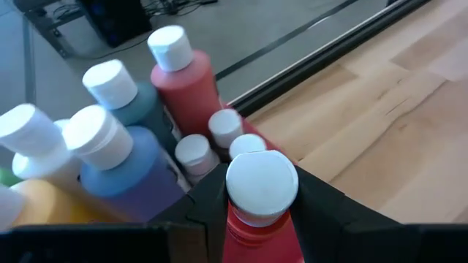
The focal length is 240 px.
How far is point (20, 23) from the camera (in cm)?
305.8
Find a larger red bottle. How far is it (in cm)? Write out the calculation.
Position in the image: (183, 77)
Endpoints: (157, 89), (213, 75)
Span in the image = sqrt((213 - 157)^2 + (89 - 75)^2) = 58 px
Real span ≈ 4.5 cm
Distance = focal length * real span / span in the image = 240 * 4.5 / 58 = 18.6 cm
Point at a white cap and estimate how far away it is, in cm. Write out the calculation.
Position in the image: (110, 84)
Endpoints: (97, 65), (124, 105)
Span in the image = sqrt((124 - 97)^2 + (105 - 65)^2) = 48 px
Real span ≈ 3.2 cm
Distance = focal length * real span / span in the image = 240 * 3.2 / 48 = 16.0 cm
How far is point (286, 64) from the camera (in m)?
1.687
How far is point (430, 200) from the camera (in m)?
0.224
